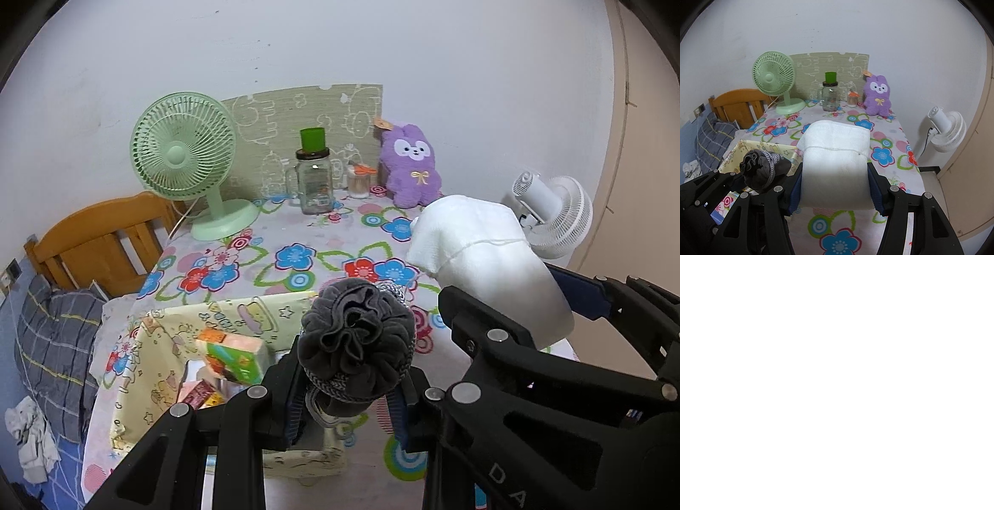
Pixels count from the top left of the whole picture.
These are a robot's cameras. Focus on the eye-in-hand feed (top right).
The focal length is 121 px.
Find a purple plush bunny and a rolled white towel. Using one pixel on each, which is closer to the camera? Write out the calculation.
Purple plush bunny: at (878, 98), depth ≈ 51.8 cm
Rolled white towel: at (835, 157), depth ≈ 10.2 cm
Comparison: 10.2 < 51.8
Closer to the camera: rolled white towel
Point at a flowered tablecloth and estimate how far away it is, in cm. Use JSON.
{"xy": [884, 155], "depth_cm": 36.2}
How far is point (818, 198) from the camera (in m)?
0.085
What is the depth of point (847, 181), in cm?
9.2
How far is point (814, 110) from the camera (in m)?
0.583
